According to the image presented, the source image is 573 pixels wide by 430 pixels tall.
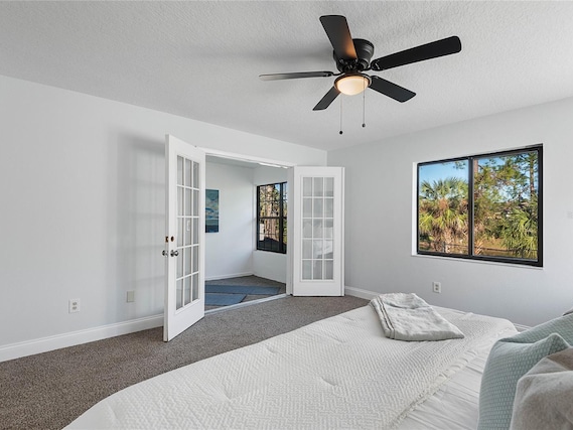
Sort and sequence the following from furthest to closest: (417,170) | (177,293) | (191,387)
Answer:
(417,170) > (177,293) > (191,387)

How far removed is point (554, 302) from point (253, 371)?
10.8 feet

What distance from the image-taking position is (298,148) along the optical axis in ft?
15.9

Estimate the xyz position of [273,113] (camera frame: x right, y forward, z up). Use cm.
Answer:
(-15, 338, 115)

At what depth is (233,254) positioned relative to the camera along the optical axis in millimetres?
6365

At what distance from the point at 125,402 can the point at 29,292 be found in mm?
2375

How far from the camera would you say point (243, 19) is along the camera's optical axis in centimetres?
181

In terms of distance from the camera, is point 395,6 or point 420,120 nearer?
point 395,6

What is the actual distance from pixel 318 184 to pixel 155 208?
2.54 m

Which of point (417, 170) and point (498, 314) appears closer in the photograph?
point (498, 314)

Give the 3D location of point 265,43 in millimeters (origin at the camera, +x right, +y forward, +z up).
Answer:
(-147, 2045, 1177)

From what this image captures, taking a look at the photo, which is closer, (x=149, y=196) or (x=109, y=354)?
(x=109, y=354)

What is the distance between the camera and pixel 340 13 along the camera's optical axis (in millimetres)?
1758

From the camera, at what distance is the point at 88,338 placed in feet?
9.37

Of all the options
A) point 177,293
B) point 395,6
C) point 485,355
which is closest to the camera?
point 485,355

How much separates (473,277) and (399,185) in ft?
4.81

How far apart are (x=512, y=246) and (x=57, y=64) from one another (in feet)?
15.5

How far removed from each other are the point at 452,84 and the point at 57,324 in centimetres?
419

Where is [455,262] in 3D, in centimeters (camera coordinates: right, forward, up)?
(207, 369, -58)

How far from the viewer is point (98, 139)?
2.96 meters

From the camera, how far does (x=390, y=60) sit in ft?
6.05

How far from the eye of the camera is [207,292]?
4979 mm

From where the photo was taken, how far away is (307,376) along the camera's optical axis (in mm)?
1158
